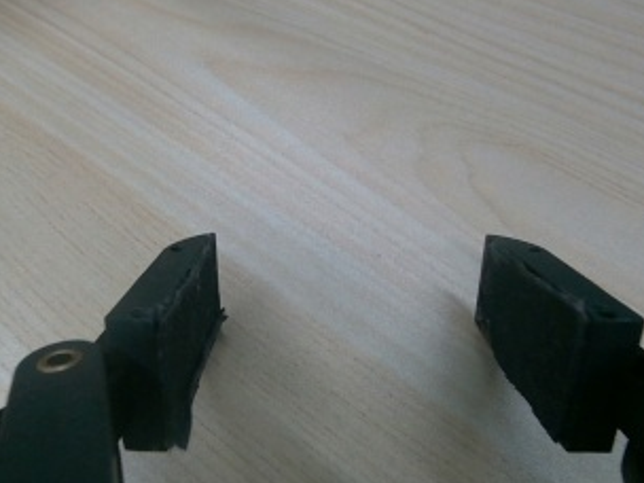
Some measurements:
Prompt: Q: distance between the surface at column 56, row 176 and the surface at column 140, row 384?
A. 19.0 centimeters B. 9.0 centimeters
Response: B

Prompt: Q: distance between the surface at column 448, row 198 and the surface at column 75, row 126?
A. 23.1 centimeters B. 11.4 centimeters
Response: B

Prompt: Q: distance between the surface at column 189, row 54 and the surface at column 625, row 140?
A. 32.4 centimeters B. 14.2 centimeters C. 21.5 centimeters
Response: B

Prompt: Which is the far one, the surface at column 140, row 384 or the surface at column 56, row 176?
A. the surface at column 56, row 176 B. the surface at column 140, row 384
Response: A

